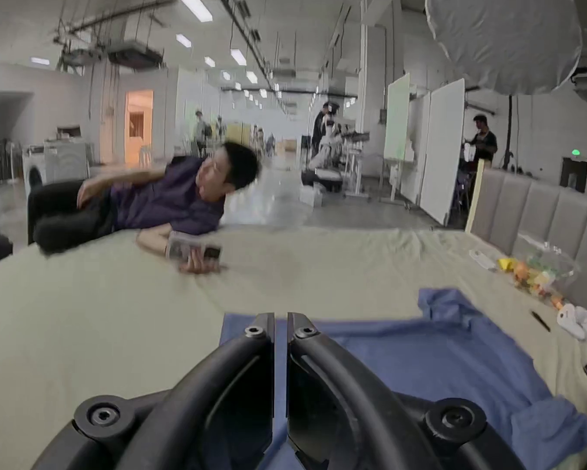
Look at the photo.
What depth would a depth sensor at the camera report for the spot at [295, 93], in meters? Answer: 6.48 meters.
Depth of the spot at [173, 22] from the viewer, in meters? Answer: About 4.61 meters.
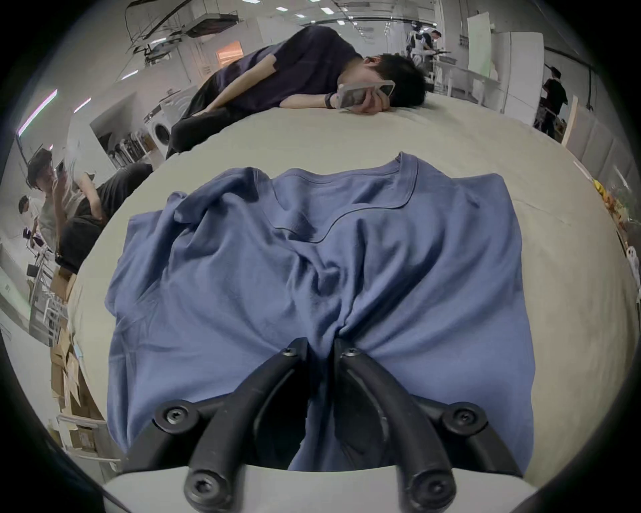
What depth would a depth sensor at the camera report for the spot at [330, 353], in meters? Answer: 0.09 meters.
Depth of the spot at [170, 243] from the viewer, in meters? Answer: About 0.16 meters.
